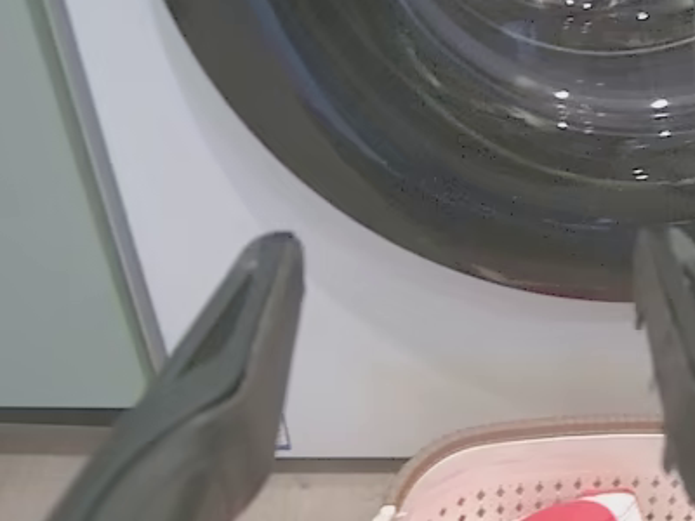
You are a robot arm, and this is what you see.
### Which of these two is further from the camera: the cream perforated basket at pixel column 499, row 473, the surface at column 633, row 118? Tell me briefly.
The cream perforated basket at pixel column 499, row 473.

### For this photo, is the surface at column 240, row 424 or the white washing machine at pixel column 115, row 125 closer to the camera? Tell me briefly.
The surface at column 240, row 424 is nearer.

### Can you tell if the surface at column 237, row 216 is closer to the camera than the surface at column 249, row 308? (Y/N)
N.

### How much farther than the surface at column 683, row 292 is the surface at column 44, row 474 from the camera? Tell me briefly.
Depth difference is 0.679 metres.

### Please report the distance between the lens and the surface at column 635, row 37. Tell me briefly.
0.454 metres from the camera.

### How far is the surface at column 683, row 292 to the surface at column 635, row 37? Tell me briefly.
0.403 metres or so.

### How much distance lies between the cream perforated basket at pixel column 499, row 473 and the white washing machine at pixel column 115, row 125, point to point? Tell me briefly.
They're about 0.313 metres apart.

